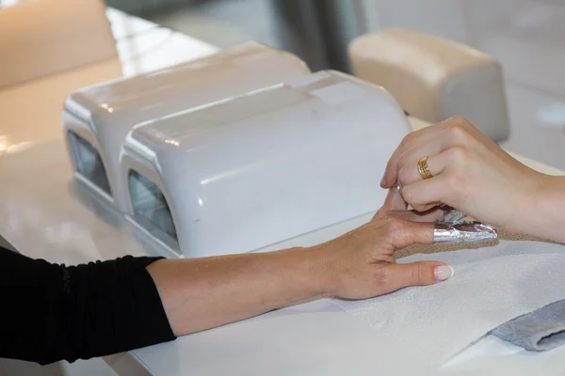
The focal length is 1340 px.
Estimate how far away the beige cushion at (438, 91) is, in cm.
188.1
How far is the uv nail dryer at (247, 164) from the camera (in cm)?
138.2
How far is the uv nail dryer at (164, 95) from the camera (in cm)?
160.3
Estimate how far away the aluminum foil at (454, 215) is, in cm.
124.3
